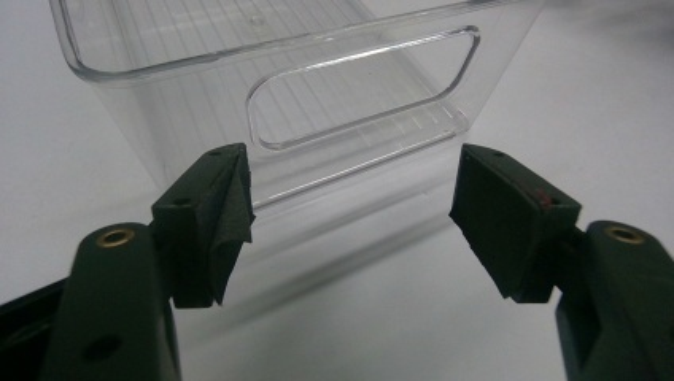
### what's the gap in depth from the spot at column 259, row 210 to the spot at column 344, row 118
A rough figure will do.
approx. 33 millimeters

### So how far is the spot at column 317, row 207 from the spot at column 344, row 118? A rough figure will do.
approx. 56 millimeters

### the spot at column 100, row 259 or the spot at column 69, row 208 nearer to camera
the spot at column 100, row 259

